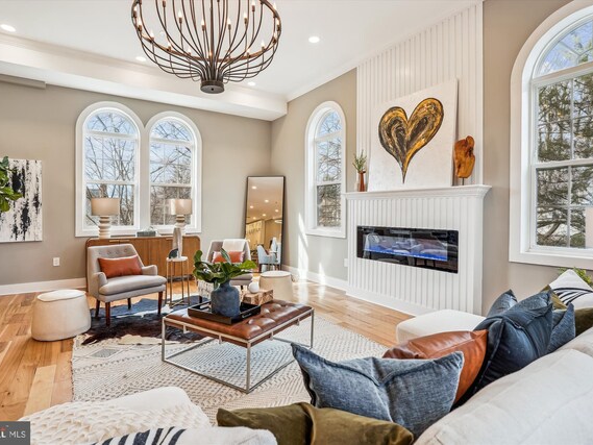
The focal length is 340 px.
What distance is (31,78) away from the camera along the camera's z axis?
4.64 meters

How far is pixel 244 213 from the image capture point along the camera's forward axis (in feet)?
21.8

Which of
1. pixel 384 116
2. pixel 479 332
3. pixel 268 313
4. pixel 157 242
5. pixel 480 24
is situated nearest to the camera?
pixel 479 332

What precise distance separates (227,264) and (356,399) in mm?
1777

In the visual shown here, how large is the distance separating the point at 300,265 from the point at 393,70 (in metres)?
3.45

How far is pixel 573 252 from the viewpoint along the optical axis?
9.71ft

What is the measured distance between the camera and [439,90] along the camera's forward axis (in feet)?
12.4

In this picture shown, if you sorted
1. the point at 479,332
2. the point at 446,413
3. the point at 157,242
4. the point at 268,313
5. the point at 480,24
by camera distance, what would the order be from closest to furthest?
1. the point at 446,413
2. the point at 479,332
3. the point at 268,313
4. the point at 480,24
5. the point at 157,242

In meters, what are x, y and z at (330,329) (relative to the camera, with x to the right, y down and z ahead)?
(0.35, 1.08, 3.40)

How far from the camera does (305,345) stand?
3009 mm

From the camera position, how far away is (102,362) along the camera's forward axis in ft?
8.64

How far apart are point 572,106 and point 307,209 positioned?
3.75 meters

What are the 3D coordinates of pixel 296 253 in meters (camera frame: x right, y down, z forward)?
(0.00, 0.58, 6.21)

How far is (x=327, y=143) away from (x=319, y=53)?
1414 millimetres

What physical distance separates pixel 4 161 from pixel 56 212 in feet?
3.04

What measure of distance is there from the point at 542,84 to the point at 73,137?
5.95 meters

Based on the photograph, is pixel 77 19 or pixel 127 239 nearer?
pixel 77 19

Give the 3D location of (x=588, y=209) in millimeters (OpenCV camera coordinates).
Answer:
(1921, -82, 2242)

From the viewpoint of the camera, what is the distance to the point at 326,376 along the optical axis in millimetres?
764

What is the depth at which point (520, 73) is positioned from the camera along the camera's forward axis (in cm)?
315

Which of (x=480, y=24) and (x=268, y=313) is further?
(x=480, y=24)

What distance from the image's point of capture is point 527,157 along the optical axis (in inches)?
126
